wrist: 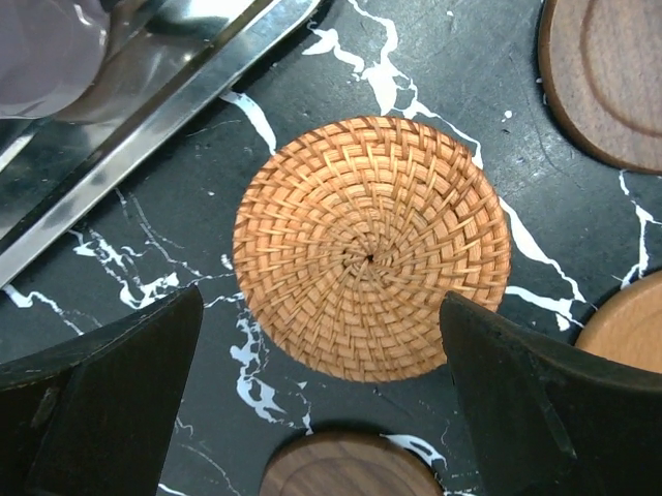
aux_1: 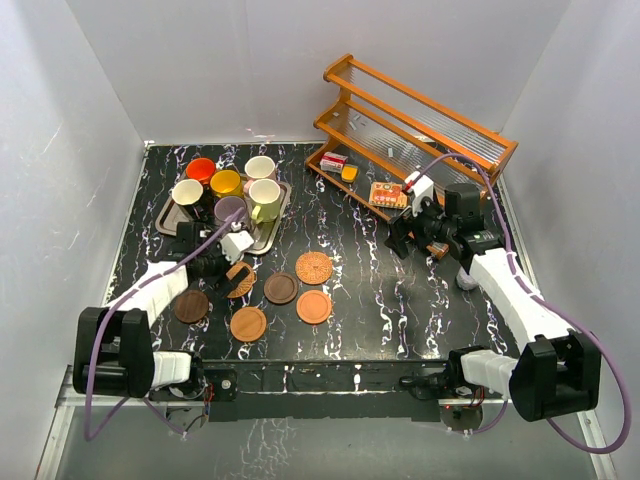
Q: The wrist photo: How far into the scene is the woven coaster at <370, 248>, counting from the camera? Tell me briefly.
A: Roughly 6.1in from the viewpoint.
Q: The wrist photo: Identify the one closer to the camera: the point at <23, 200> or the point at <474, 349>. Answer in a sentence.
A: That's the point at <474, 349>.
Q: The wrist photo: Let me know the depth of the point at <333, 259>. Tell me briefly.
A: 6.3in.
